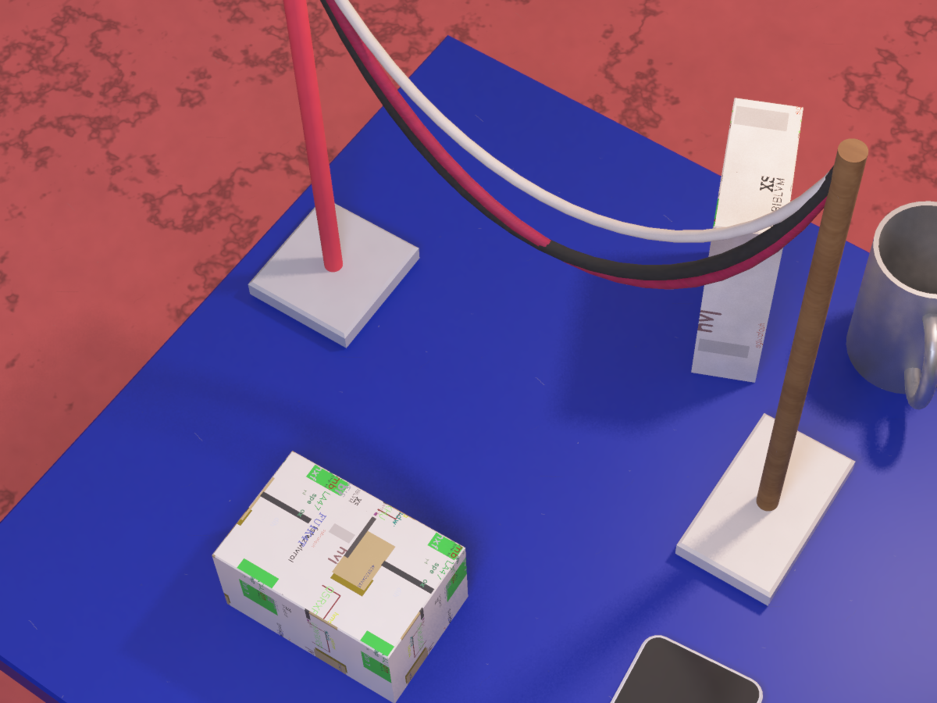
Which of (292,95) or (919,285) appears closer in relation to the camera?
(919,285)

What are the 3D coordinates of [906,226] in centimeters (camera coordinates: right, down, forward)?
(26.1, -7.5, 110.9)

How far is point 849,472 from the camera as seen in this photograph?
1112 millimetres

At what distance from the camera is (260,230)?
6.462ft

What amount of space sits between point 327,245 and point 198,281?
79.7 cm

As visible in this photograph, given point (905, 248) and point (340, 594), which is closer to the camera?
point (340, 594)

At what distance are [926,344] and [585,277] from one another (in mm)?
235

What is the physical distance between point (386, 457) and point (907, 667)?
33.0cm

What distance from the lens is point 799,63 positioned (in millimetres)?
2075

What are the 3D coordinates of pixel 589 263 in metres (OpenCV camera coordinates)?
(0.065, -0.047, 1.005)

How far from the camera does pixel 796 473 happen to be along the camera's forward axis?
1103 mm

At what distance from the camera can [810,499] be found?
3.588 ft

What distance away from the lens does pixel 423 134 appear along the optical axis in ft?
3.30

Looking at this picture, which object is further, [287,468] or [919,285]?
[919,285]

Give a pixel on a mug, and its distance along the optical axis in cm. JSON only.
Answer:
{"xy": [897, 310], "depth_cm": 108.0}

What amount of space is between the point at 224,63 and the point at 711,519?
116.8 cm

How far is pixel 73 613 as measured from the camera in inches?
42.59

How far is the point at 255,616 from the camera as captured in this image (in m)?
1.07
